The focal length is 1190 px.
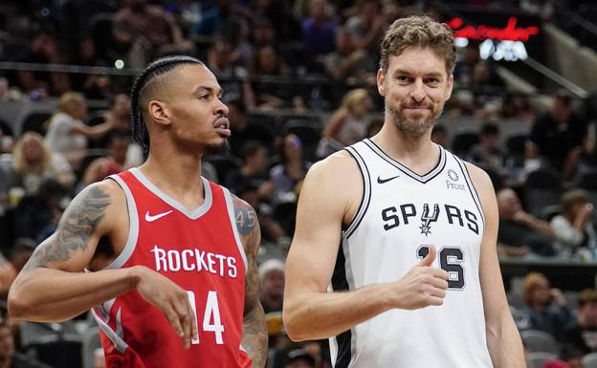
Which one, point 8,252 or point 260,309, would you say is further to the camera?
point 8,252

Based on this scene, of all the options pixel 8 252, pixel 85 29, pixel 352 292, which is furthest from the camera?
pixel 85 29

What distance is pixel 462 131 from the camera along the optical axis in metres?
16.7

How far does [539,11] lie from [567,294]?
9.10 meters

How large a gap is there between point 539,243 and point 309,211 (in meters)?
9.51

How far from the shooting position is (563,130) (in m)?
17.0

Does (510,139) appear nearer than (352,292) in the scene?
No

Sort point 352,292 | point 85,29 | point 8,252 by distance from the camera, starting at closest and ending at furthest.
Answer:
point 352,292
point 8,252
point 85,29

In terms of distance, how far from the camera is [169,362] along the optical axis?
4562 millimetres

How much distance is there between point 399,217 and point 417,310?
0.37m

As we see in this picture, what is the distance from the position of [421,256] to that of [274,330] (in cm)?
610

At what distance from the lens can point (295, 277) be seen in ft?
15.1

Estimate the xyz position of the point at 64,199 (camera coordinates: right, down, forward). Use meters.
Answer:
(-2.41, 0.16, 12.23)

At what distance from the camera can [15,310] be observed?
4.27 metres

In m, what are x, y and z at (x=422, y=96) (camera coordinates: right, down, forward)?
(0.49, -0.35, 4.69)

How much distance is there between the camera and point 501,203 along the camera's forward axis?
46.2 feet

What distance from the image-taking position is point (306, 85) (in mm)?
17328

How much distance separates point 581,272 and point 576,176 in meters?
3.41

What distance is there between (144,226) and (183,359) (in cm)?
55

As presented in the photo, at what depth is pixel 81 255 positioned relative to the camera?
448cm

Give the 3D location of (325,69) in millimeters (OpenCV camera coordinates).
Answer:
(418, -1760, 18234)

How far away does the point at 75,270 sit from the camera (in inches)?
176

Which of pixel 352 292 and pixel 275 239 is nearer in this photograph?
pixel 352 292
